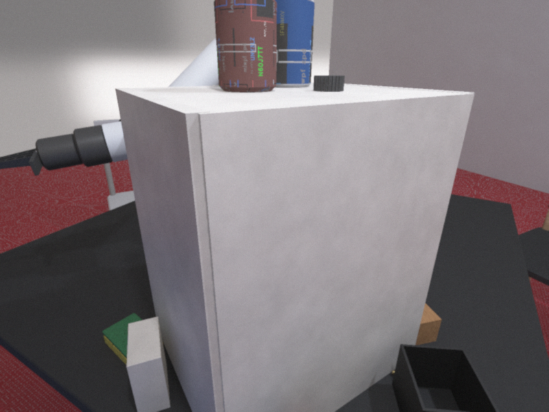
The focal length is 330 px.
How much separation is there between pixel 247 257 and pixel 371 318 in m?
0.235

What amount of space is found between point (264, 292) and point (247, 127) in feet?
0.495

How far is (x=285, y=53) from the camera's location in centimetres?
43.1

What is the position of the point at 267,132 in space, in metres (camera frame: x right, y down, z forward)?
(-0.005, -0.055, 0.242)

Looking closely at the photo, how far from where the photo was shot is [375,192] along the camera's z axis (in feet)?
1.108

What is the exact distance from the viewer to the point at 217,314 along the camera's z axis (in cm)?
27.7

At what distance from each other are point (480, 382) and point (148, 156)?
478 millimetres

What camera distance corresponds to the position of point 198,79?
0.642 meters

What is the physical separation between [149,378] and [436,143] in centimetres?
45.9

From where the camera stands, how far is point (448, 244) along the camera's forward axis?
2.896ft

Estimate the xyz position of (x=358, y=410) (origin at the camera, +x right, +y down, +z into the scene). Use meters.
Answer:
(0.118, 0.287, 0.457)

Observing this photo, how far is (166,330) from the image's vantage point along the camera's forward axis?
1.647 ft

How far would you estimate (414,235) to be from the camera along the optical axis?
411mm

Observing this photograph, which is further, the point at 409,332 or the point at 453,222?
the point at 453,222

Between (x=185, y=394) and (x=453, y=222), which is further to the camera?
(x=453, y=222)

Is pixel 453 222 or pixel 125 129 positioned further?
pixel 453 222

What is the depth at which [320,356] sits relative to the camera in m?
0.386
